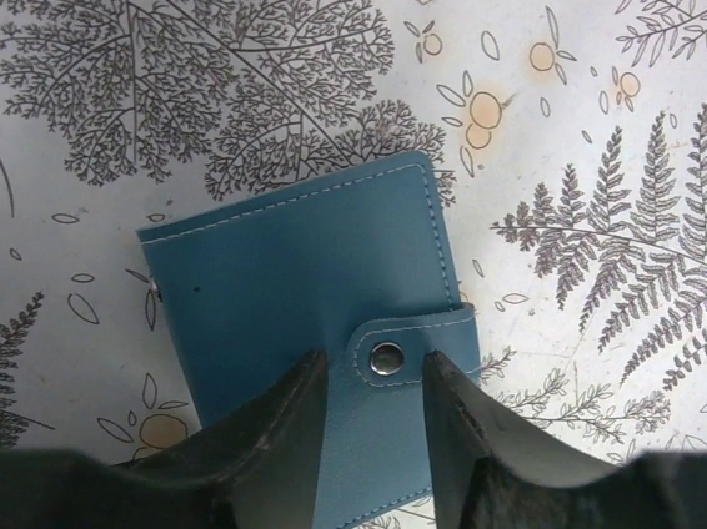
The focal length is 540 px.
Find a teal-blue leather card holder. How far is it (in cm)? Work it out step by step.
Location: (310, 268)
Edges: (192, 398), (472, 313)
Span in the image = sqrt((472 - 192)^2 + (398 - 313)^2) = 293 px
Actual span ≈ 7.9 cm
Distance = focal length * actual span / span in the image = 540 * 7.9 / 293 = 14.6 cm
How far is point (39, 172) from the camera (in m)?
0.13
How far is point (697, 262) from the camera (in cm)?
19.8
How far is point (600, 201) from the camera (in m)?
0.18
